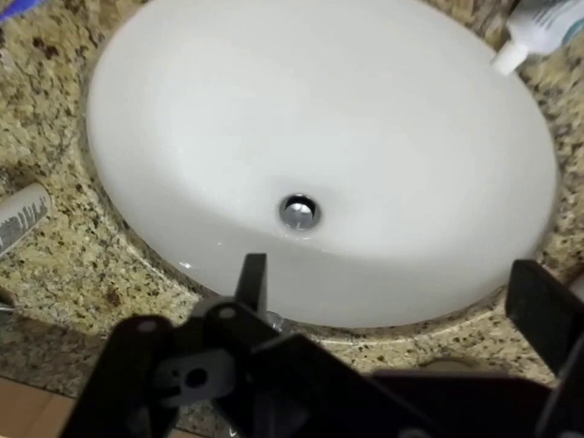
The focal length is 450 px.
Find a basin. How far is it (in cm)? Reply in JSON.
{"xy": [313, 134], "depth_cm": 35.9}
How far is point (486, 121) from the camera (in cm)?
31.6
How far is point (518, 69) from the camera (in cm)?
28.6
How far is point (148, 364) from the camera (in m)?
0.093
